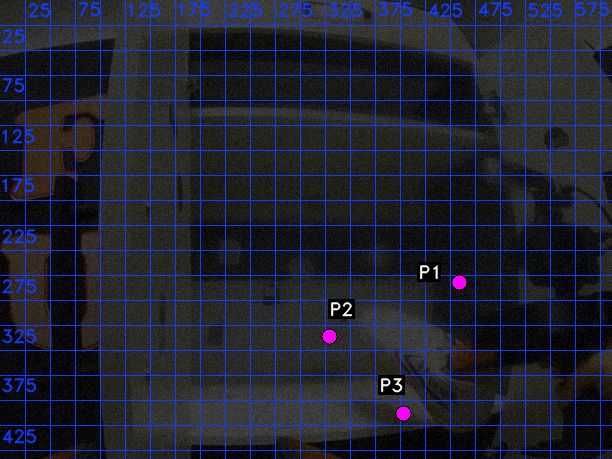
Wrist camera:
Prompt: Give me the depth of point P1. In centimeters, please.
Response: 66.2 centimetres.

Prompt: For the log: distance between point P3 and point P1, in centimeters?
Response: 32.0 centimetres.

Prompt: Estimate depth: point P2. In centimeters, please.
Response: 67.5 centimetres.

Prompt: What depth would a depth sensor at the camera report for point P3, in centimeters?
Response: 43.2 centimetres.

